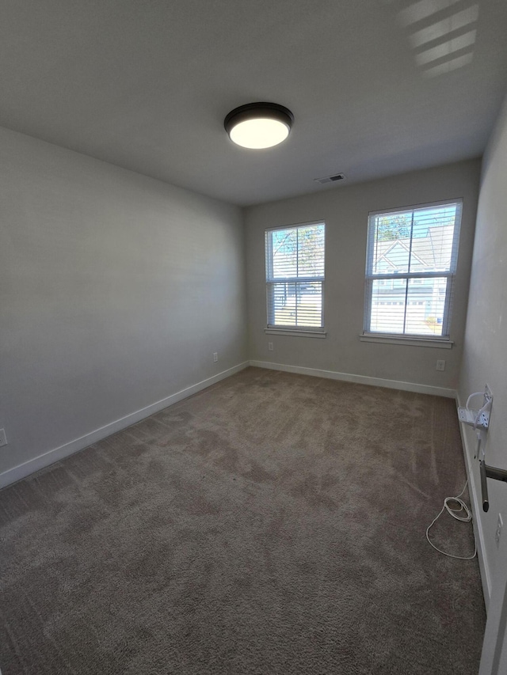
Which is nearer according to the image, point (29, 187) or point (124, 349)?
point (29, 187)

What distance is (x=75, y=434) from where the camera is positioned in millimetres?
2439

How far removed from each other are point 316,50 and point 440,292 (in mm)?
2669

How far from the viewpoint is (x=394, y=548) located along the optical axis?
4.82 feet

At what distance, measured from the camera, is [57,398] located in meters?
2.30

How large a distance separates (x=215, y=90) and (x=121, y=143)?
0.99 metres

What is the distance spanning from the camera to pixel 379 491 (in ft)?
6.16

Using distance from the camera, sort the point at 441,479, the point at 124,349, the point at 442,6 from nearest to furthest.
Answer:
1. the point at 442,6
2. the point at 441,479
3. the point at 124,349

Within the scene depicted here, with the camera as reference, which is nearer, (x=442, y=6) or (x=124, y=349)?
(x=442, y=6)

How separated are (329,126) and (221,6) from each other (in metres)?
1.14

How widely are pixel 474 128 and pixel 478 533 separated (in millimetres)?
2791

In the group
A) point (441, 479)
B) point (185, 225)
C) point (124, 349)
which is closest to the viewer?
point (441, 479)

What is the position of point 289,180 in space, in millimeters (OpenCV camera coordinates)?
(404, -1768, 3121)

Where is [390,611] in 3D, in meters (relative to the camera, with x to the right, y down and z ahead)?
(0.59, 1.18, 1.19)

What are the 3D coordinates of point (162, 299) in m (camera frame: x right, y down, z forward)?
(-1.02, -0.43, 3.13)

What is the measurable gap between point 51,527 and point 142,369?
1522 millimetres

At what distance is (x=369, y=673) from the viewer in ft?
3.29

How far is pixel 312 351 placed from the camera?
4.08 m

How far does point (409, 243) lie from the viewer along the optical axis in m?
3.21

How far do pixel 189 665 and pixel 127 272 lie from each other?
2726mm

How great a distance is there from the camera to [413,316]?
332 centimetres

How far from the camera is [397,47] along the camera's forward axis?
140 cm

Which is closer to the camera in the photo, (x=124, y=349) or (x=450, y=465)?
(x=450, y=465)
